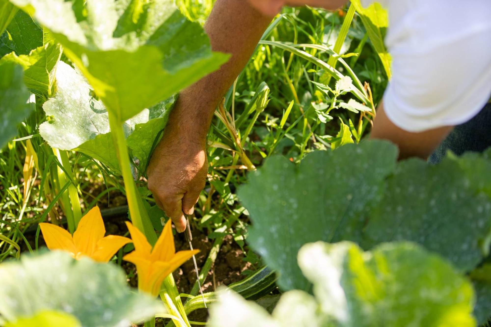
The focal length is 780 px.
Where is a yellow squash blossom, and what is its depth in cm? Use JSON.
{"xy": [84, 238], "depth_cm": 84.3}
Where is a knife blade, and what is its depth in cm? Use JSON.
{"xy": [194, 256], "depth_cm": 111.7}
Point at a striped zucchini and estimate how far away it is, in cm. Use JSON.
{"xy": [241, 287], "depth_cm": 102.0}
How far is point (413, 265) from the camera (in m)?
0.654
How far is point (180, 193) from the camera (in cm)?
95.8
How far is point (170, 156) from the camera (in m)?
0.948
